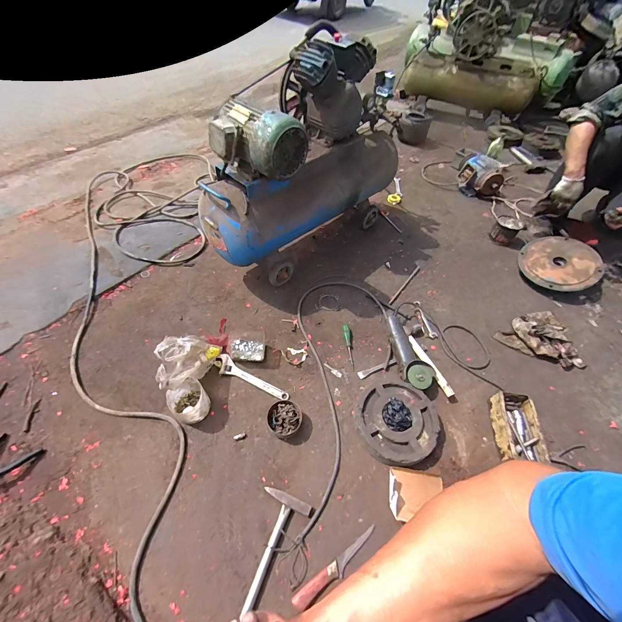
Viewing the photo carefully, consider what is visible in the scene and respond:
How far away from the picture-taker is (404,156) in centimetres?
229.9

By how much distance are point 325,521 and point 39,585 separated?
0.631 meters

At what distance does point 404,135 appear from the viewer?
2.456m

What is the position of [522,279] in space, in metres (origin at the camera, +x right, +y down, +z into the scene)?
(0.978, -0.147, 1.395)

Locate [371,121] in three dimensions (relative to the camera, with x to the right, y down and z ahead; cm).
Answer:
(27.4, -85.4, 136.3)

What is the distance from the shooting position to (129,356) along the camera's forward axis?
41.07 inches

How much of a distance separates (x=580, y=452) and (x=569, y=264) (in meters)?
0.831

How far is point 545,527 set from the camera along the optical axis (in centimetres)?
25.3

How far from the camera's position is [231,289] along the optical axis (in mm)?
1266

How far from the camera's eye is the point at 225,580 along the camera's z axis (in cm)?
69.7

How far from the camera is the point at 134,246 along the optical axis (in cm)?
139.5

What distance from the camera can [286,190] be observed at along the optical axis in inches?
41.30

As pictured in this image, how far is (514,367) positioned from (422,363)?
0.385m

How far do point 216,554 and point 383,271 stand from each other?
1.176 m

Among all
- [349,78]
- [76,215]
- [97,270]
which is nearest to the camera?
[349,78]

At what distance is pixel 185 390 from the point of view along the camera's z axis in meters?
0.971

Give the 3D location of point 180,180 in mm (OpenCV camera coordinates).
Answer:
(-780, -780, 1805)

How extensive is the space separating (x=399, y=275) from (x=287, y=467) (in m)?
0.946

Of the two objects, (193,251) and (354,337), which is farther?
(193,251)

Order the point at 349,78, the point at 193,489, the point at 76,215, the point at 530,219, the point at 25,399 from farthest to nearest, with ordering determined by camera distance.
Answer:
the point at 530,219 → the point at 76,215 → the point at 349,78 → the point at 25,399 → the point at 193,489

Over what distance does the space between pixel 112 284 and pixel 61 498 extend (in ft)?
2.530

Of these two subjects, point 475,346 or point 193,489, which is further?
point 475,346

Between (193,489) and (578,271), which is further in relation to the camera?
(578,271)
